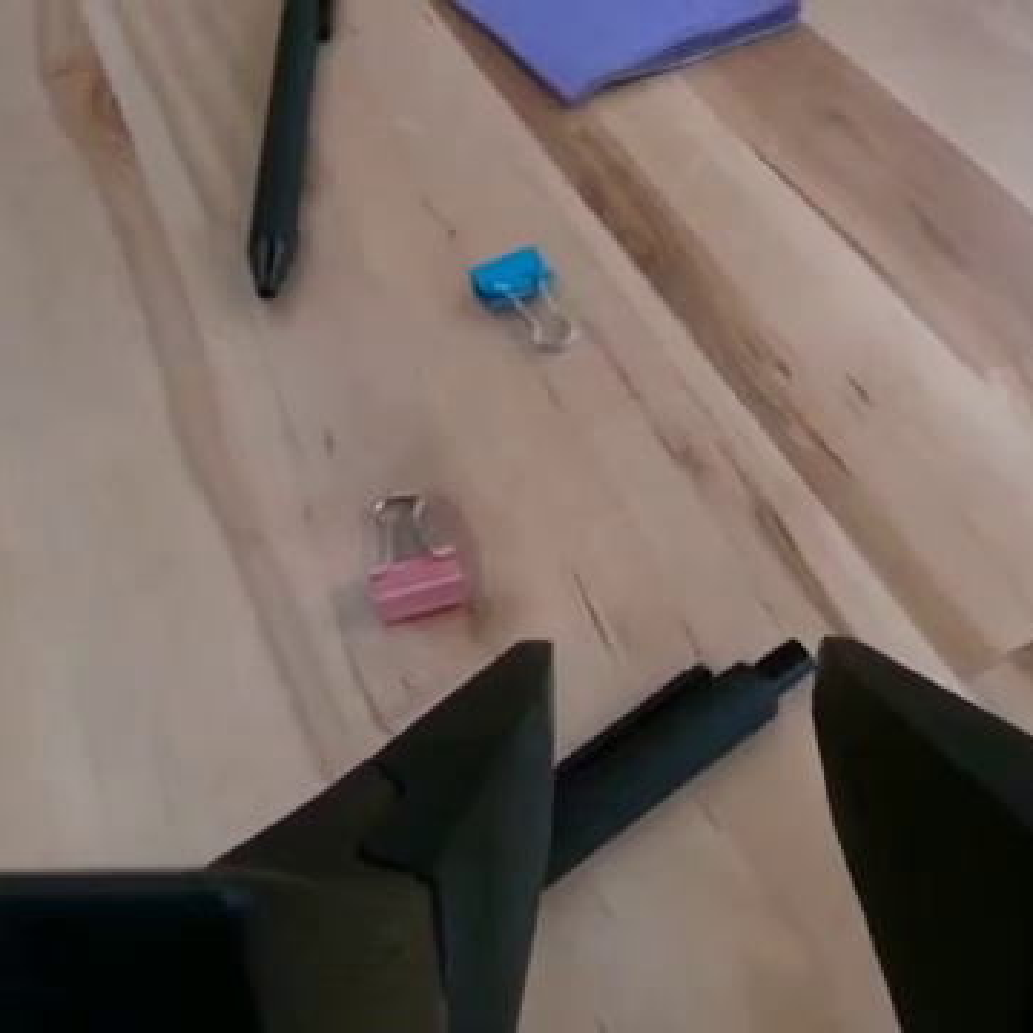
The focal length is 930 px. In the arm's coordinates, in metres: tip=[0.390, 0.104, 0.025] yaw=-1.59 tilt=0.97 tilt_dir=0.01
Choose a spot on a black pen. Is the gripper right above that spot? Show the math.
Black pen: at (667, 744)
Going straight down, the gripper lands at: (698, 766)
Offset right in the picture ≈ -0.005 m
Offset up in the picture ≈ 0.003 m
Picture right, in the arm's axes = (cos(yaw), sin(yaw)) = (cos(-1.59), sin(-1.59)) = (-0.019, -1.000)
Picture up, in the arm's axes = (-sin(yaw), cos(yaw)) = (1.000, -0.019)
Move = offset right * picture right + offset up * picture up = -0.005 * (-0.019, -1.000) + 0.003 * (1.000, -0.019) = (0.003, 0.005) m
Goal = tip + move = (0.390, 0.104) + (0.003, 0.005) = (0.393, 0.109) m
Length of the move = sqrt(0.003^2 + 0.005^2) = 0.006 m
Lined up (within 0.02 m)? 0.006 < 0.02, so yes
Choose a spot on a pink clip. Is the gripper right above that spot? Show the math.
Pink clip: at (414, 583)
Going straight down, the gripper lands at: (698, 766)
Offset right in the picture ≈ -0.045 m
Offset up in the picture ≈ 0.031 m
Picture right, in the arm's axes = (cos(yaw), sin(yaw)) = (cos(-1.59), sin(-1.59)) = (-0.019, -1.000)
Picture up, in the arm's axes = (-sin(yaw), cos(yaw)) = (1.000, -0.019)
Move = offset right * picture right + offset up * picture up = -0.045 * (-0.019, -1.000) + 0.031 * (1.000, -0.019) = (0.032, 0.044) m
Goal = tip + move = (0.390, 0.104) + (0.032, 0.044) = (0.422, 0.148) m
Length of the move = sqrt(0.032^2 + 0.044^2) = 0.054 m
Lined up (within 0.02 m)? 0.054 >= 0.02, so no
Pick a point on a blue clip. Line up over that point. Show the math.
Blue clip: at (515, 276)
Going straight down, the gripper lands at: (698, 766)
Offset right in the picture ≈ -0.032 m
Offset up in the picture ≈ 0.102 m
Picture right, in the arm's axes = (cos(yaw), sin(yaw)) = (cos(-1.59), sin(-1.59)) = (-0.019, -1.000)
Picture up, in the arm's axes = (-sin(yaw), cos(yaw)) = (1.000, -0.019)
Move = offset right * picture right + offset up * picture up = -0.032 * (-0.019, -1.000) + 0.102 * (1.000, -0.019) = (0.103, 0.030) m
Goal = tip + move = (0.390, 0.104) + (0.103, 0.030) = (0.493, 0.134) m
Length of the move = sqrt(0.103^2 + 0.030^2) = 0.107 m
Lined up already (within 0.02 m)? 0.107 >= 0.02, so no
